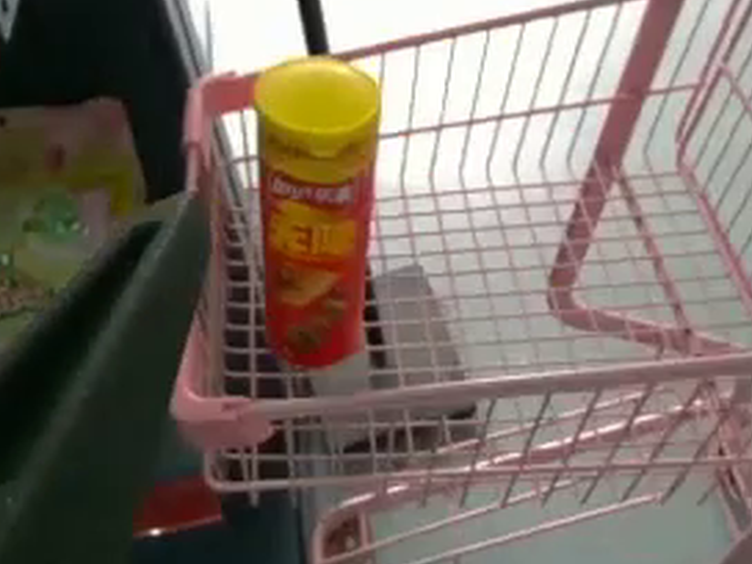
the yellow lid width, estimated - 6.6 cm
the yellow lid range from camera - 49.0 cm
